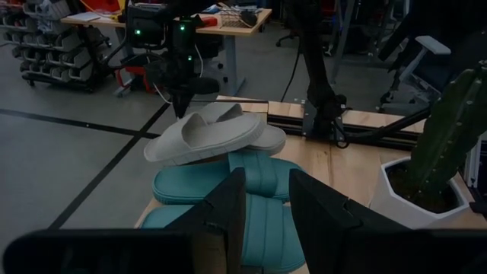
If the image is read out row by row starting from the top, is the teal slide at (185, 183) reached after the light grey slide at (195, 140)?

yes

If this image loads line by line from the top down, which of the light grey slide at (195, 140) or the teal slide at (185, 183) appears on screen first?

the light grey slide

